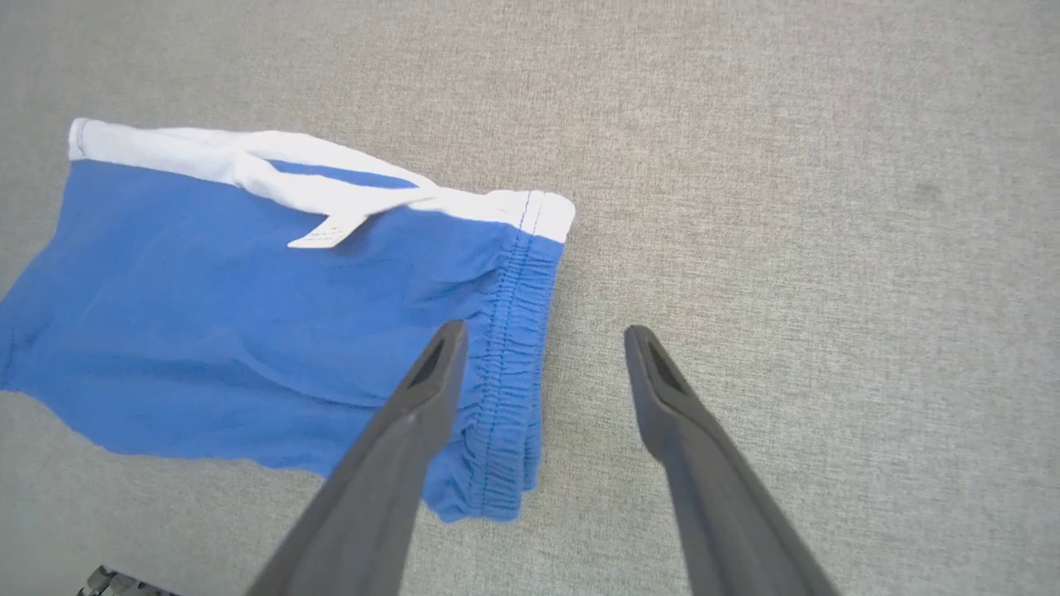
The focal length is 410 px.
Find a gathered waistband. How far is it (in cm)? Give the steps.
Pixel: (507, 365)
Edge pixels: (496, 518), (524, 234)
Apparent span = √((524 - 496)² + (518 - 234)²) = 285 px
Real span ≈ 9.4 cm
Distance = focal length · real span / apparent span = 410 · 9.4 / 285 = 13.5 cm
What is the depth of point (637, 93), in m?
0.188
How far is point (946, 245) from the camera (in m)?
0.155
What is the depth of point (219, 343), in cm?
17.1
